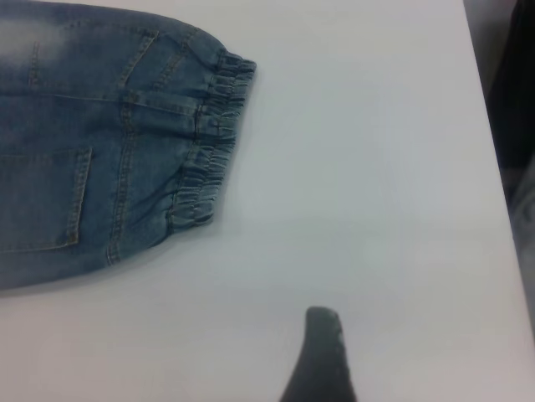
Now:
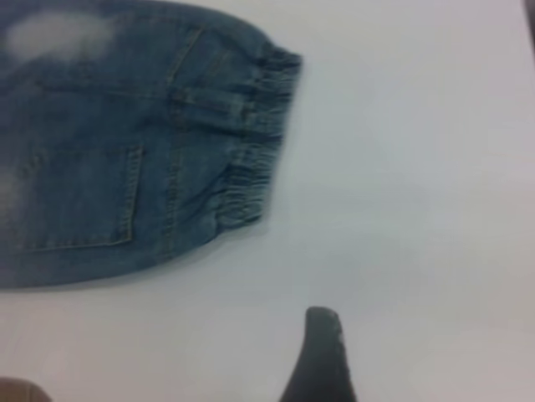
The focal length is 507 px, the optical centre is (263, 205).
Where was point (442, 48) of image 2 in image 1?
[390, 58]
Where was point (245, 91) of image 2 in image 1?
[198, 95]
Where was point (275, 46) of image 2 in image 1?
[229, 53]
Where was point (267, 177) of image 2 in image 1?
[220, 178]
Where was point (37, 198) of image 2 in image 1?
out of view
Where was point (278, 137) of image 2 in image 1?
[231, 140]
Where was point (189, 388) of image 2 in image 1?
[134, 391]
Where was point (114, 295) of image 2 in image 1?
[57, 299]
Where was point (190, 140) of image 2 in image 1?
[141, 143]
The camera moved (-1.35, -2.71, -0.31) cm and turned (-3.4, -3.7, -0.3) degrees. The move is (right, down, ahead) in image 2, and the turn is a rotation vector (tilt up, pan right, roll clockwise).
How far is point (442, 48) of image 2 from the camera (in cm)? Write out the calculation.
In image 1: (390, 58)
Lens distortion: small
With the camera's turn undone = (390, 58) rotated by (3.4, 3.7, 0.3) degrees = (429, 22)
Parallax in y = 22 - 48 = -26 px
Pixels from centre = 22 - 205 = -183 px
Depth = (focal length * move down - pixels from centre * move ahead) / parallax = (507 * (-2.71) - (-183) * (-0.31)) / (-26) = (-1373.97 - 56.73) / (-26) = -1430.7 / (-26) = 55.0 cm
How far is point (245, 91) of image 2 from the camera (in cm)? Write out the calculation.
In image 1: (198, 95)
Lens distortion: small
With the camera's turn undone = (198, 95) rotated by (3.4, 3.7, 0.3) degrees = (231, 64)
Parallax in y = 64 - 91 = -27 px
Pixels from centre = 64 - 205 = -141 px
Depth = (focal length * move down - pixels from centre * move ahead) / parallax = (507 * (-2.71) - (-141) * (-0.31)) / (-27) = (-1373.97 - 43.71) / (-27) = -1417.68 / (-27) = 52.5 cm
